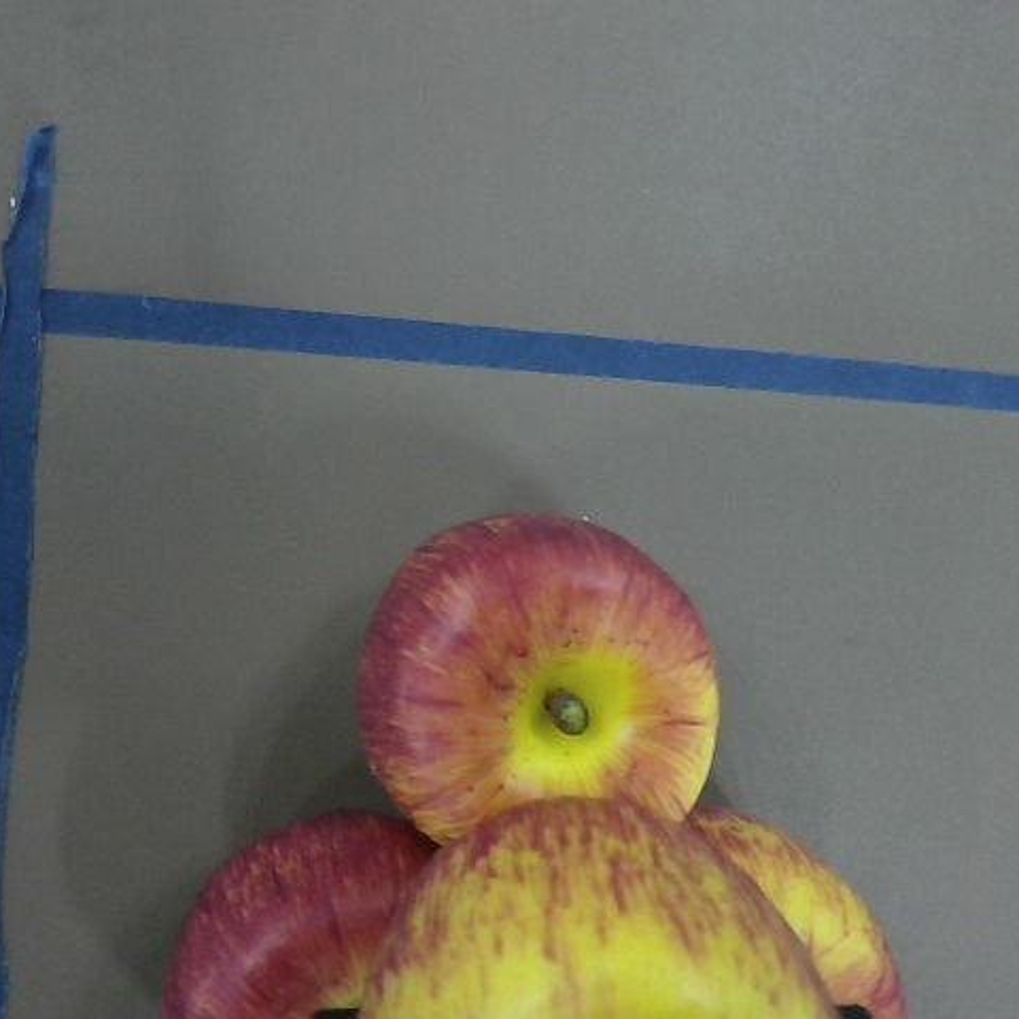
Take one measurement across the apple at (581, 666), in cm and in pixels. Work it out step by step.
Physical size ≈ 6.7 cm
Edges: (359, 687), (712, 655)
Size in the image = √((712 − 359)² + (687 − 655)²) = 354 px
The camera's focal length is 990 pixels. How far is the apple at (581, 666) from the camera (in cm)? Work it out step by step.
Distance from the camera = focal length × physical size / size in the image = 990 × 6.7 / 354 = 18.7 cm
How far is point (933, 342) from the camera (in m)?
0.249
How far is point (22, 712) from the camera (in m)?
0.213
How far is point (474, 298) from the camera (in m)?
0.228
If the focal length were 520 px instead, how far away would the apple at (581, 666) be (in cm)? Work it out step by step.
Distance from the camera = focal length × physical size / size in the image = 520 × 6.7 / 354 = 9.8 cm
